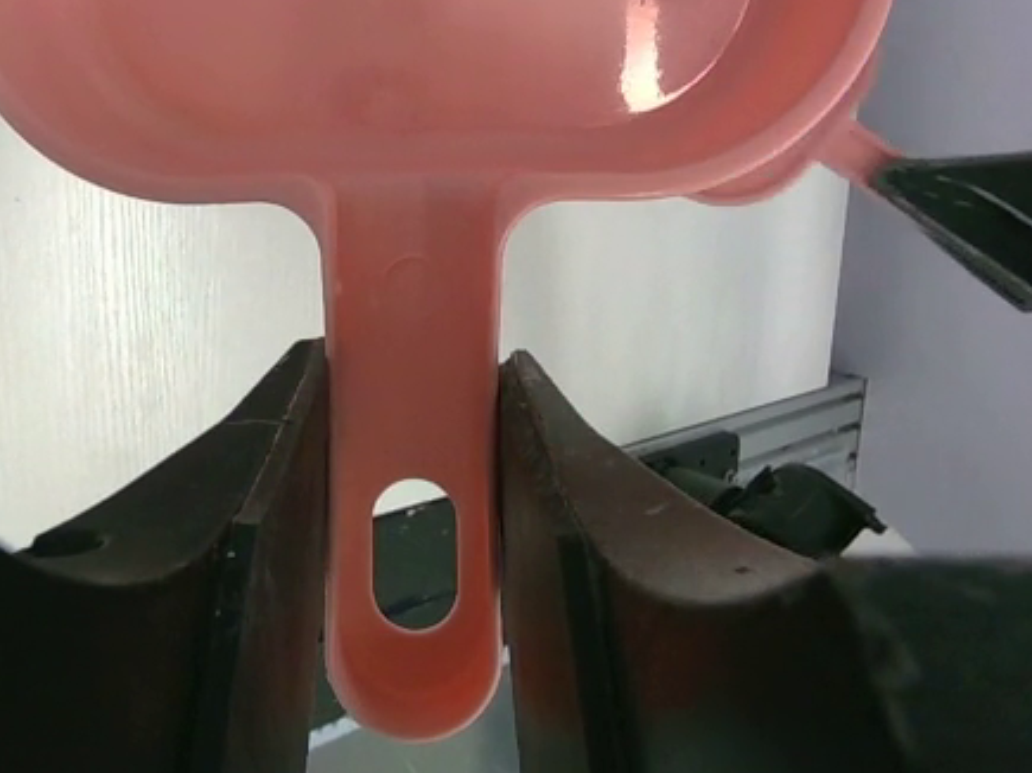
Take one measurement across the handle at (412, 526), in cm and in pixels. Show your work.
Actual size ≈ 8.0 cm
Edges: (412, 183), (412, 738)
Apparent size = 738 − 183 = 555 px
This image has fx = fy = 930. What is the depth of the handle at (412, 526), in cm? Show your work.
Distance = focal length × actual size ÷ apparent size = 930 × 8.0 ÷ 555 = 13.4 cm
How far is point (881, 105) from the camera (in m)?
0.838
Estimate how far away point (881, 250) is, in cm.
85.0
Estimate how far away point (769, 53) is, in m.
0.143
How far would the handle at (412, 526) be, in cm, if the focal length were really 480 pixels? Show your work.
Distance = focal length × actual size ÷ apparent size = 480 × 8.0 ÷ 555 = 6.9 cm
